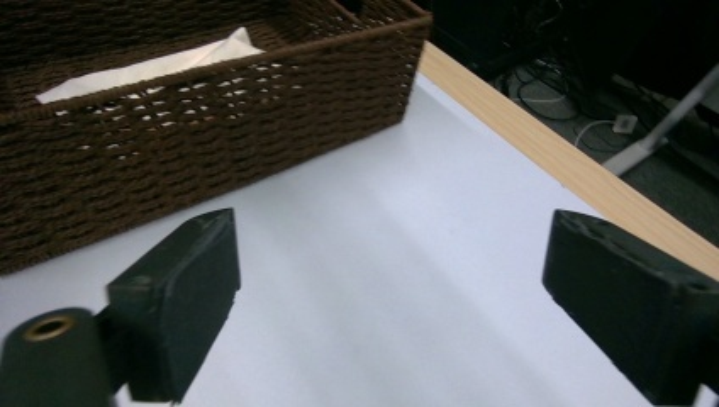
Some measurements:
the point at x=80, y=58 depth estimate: 16.1 in
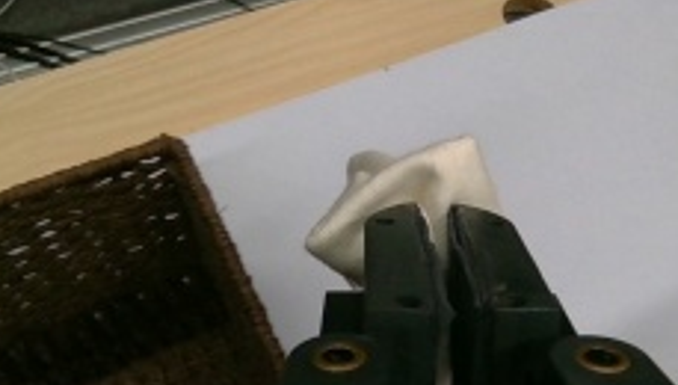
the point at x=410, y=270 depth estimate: 3.6 in
